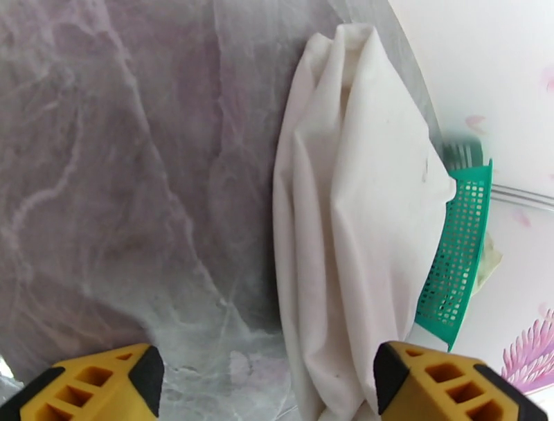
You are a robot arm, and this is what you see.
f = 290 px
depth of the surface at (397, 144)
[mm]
About 143 mm

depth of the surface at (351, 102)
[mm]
About 108 mm

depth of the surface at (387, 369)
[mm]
About 80 mm

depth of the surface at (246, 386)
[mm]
About 139 mm

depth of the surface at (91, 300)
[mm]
About 74 mm

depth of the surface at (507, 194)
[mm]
About 536 mm

